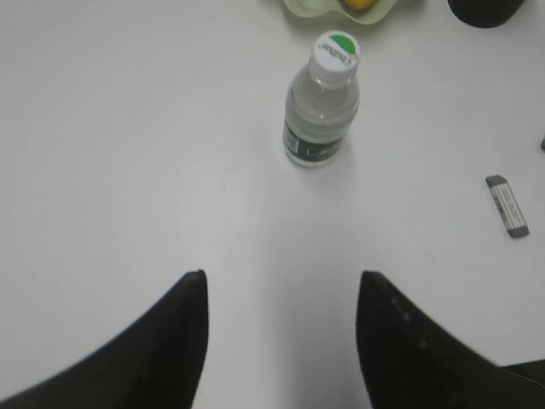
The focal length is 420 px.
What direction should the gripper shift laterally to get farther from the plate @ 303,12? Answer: left
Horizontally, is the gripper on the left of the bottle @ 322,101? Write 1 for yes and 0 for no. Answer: 1
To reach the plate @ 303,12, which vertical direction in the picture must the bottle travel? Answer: up
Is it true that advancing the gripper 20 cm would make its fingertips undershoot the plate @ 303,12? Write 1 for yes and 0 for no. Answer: 1
